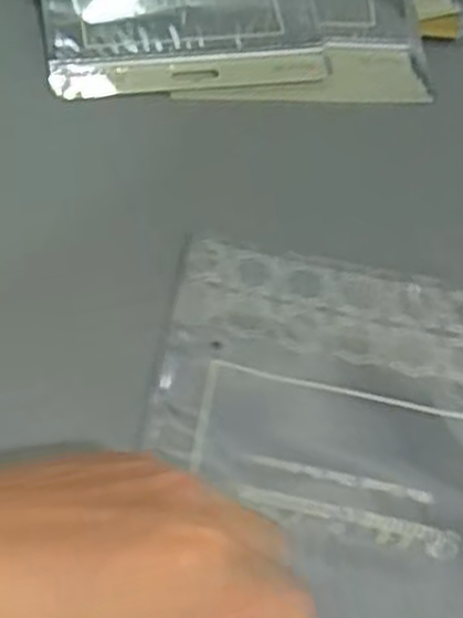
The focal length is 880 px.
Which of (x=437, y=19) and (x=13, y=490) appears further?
(x=437, y=19)

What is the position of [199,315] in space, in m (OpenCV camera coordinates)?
(-0.016, 0.003, 0.434)

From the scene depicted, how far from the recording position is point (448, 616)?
14.11 inches

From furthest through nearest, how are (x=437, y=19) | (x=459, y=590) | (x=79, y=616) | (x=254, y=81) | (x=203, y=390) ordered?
(x=437, y=19)
(x=254, y=81)
(x=203, y=390)
(x=459, y=590)
(x=79, y=616)

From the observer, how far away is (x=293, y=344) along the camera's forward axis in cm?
42.9

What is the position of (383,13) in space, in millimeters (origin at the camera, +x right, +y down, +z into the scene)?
(102, -198, 589)

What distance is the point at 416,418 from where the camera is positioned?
0.416m

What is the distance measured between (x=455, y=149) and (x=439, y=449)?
263mm

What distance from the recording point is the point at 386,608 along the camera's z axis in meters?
0.359

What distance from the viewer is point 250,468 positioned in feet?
1.271

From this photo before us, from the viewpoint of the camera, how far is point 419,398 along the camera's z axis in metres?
0.423

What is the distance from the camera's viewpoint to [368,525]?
378 millimetres

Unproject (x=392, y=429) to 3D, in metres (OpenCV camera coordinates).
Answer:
(0.072, 0.054, 0.410)

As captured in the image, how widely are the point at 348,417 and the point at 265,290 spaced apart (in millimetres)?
77

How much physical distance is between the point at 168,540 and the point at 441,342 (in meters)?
0.216

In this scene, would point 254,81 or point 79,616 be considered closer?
point 79,616

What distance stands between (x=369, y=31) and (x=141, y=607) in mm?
438

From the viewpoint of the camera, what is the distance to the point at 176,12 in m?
0.567

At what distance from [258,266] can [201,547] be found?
0.682ft

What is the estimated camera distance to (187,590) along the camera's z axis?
264 millimetres

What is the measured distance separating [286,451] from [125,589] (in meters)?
0.148

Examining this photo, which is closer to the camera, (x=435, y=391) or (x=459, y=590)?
(x=459, y=590)

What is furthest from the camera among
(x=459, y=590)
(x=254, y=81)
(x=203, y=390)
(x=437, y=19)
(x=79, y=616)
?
(x=437, y=19)
